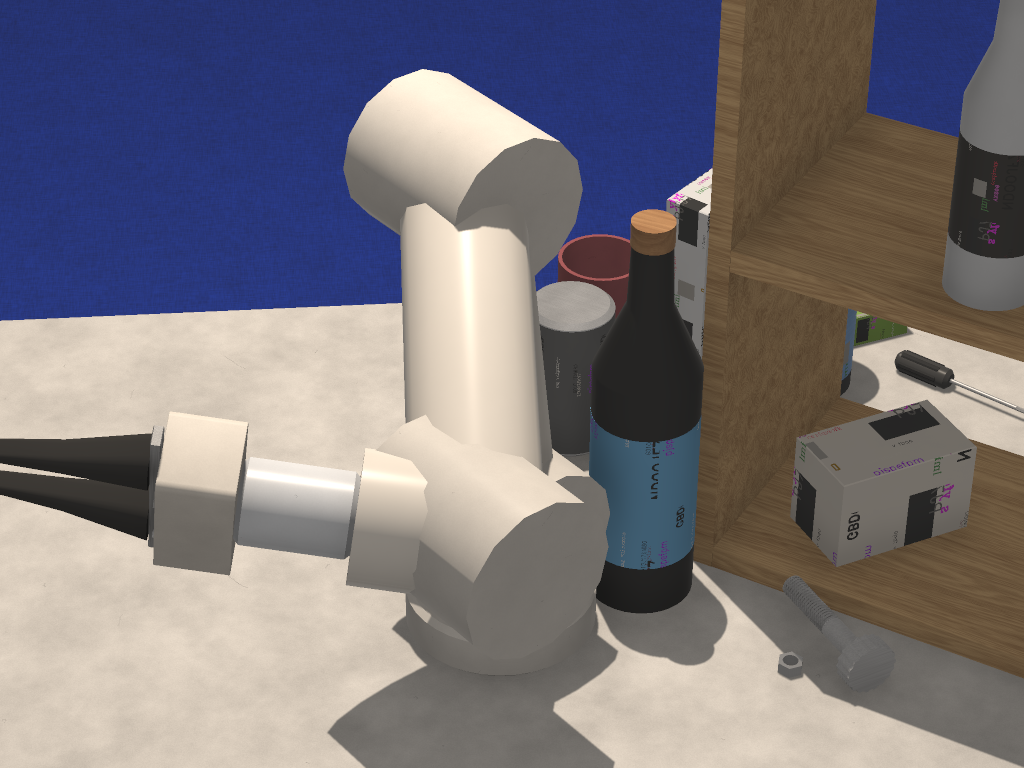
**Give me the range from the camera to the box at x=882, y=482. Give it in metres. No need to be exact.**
1.9 metres

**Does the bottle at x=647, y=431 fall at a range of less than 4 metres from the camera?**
Yep

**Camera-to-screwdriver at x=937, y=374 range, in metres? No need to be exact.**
2.1 metres

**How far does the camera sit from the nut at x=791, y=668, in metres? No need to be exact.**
1.8 metres

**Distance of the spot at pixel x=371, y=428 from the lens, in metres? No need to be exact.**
2.0 metres

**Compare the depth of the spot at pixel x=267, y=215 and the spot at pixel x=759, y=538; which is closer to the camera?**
The spot at pixel x=759, y=538

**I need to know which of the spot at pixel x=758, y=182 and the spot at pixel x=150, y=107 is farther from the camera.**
The spot at pixel x=150, y=107

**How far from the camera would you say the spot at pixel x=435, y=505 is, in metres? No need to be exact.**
1.5 metres

